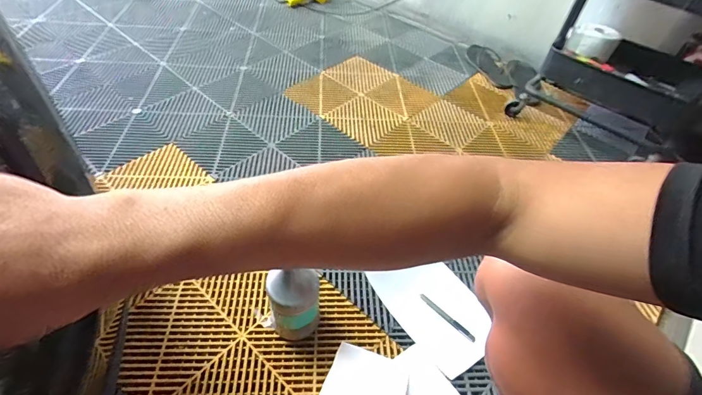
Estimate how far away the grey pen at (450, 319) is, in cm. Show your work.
Edge pixels: (420, 294), (474, 341)
Physical span across the view: about 14.8 cm
Span in the image = sqrt((474 - 420)^2 + (341 - 294)^2) = 72 px
Focal length: about 380 px
Distance from the camera = focal length * physical span / span in the image = 380 * 14.8 / 72 = 78.1 cm
